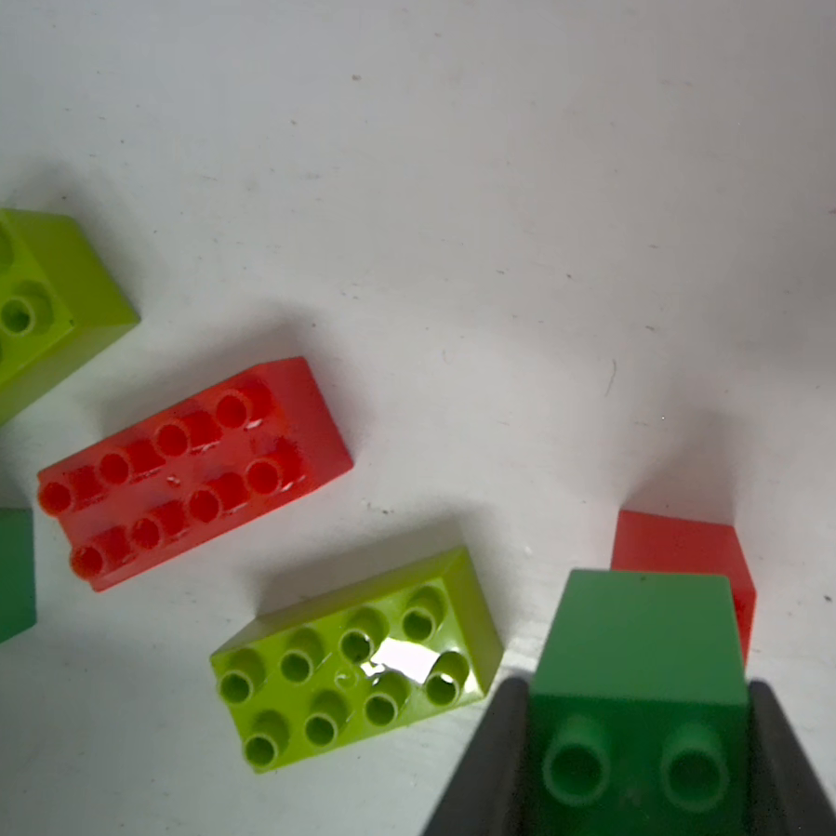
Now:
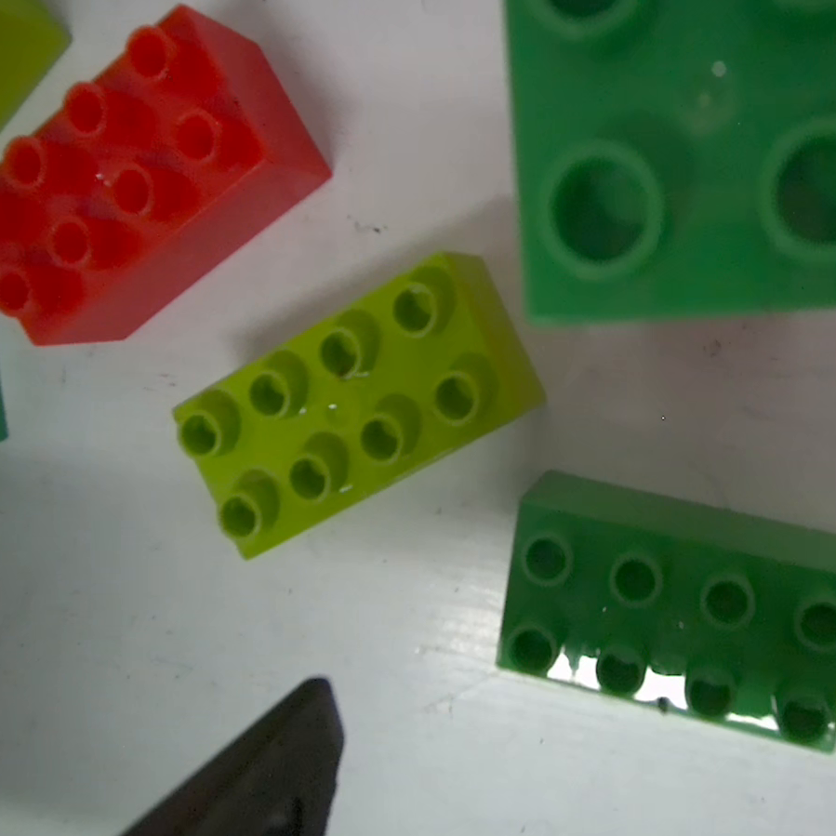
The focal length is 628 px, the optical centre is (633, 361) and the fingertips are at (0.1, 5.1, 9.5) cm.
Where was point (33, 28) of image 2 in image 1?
[115, 323]
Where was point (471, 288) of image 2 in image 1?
[459, 592]
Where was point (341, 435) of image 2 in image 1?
[348, 698]
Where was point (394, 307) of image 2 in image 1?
[403, 621]
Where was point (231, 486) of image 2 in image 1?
[251, 721]
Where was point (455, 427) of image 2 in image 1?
[437, 704]
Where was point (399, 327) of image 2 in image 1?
[406, 636]
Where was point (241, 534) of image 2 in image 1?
[260, 763]
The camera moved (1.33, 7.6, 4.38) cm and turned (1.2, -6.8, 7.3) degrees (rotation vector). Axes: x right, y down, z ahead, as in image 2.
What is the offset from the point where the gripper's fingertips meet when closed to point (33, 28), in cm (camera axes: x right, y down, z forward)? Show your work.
Match in image 1: (115, 323)
Lens distortion: small
With the camera's turn undone = (115, 323) rotated by (-1.2, 6.8, -7.3) degrees = (230, 395)
Parallax in y = 395 - 28 = 367 px
Pixels from centre = 395 - 361 = 34 px
Depth = (focal length · move down - pixels from centre · move ahead) / parallax = (628 · 7.6 - 34 · 4.38) / 367 = (4772.8 - 148.92) / 367 = 4623.88 / 367 = 12.6 cm
Right of the camera ≈ -12.1 cm
Down from the camera ≈ -6.2 cm
From the fingertips = (right, down, depth) - fingertips = (-12.1, -6.2, 12.6) - (0.1, 5.1, 9.5) = (-12.2, -11.3, 3.1) cm
Between the fingers? no
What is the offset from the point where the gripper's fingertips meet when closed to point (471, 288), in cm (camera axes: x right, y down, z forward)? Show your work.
Match in image 1: (459, 592)
Lens distortion: small, but non-square pixels can throw off triangulation
Depth ≈ 12.0 cm
Right of the camera = (x - centre x) · depth / focal length = (471 - 633) · 12.0 / 628 = -3.1 cm
Down from the camera = (y - centre y) · depth / focal length = (288 - 361) · 12.0 / 628 = -1.4 cm
From the fingertips = (right, down, depth) - fingertips = (-3.1, -1.4, 12.0) - (0.1, 5.1, 9.5) = (-3.2, -6.5, 2.5) cm
Between the fingers? no
